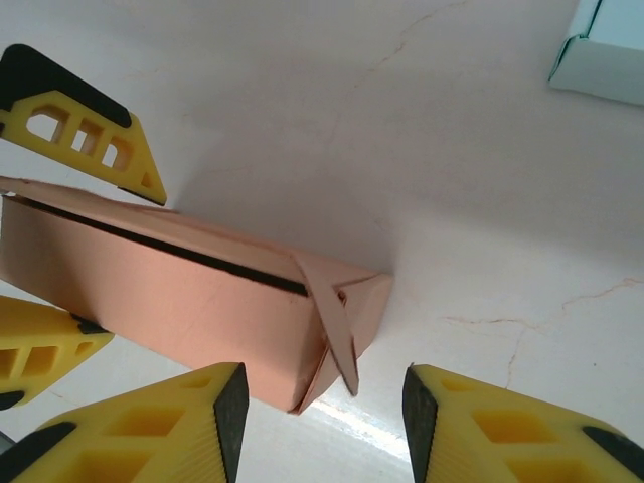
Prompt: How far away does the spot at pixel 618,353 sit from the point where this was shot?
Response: ~7.1 inches

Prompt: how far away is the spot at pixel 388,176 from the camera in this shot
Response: ~8.6 inches

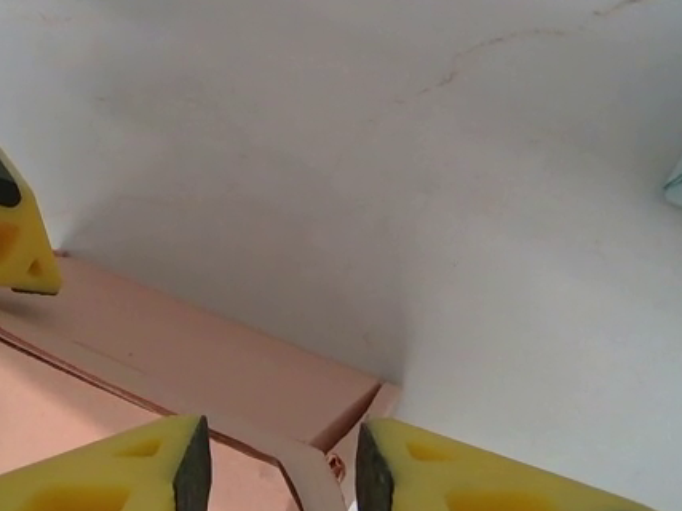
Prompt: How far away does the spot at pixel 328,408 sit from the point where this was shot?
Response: ~6.7 inches

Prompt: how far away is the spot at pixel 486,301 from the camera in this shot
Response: ~8.7 inches

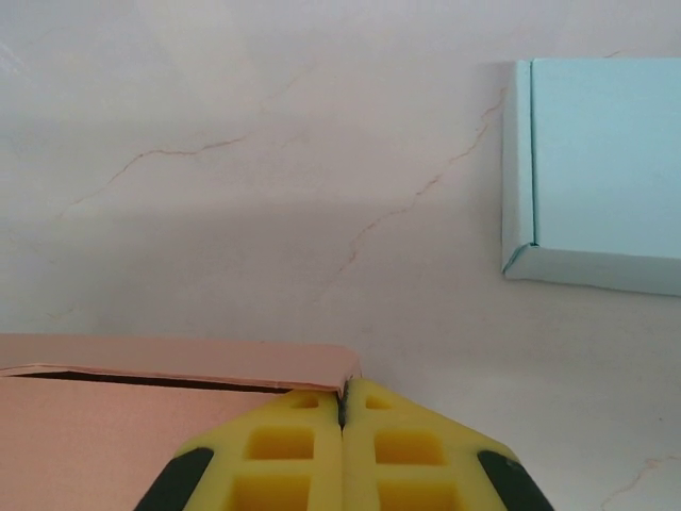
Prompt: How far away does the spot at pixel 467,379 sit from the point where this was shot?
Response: ~8.0 inches

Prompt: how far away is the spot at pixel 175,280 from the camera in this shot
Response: ~9.5 inches

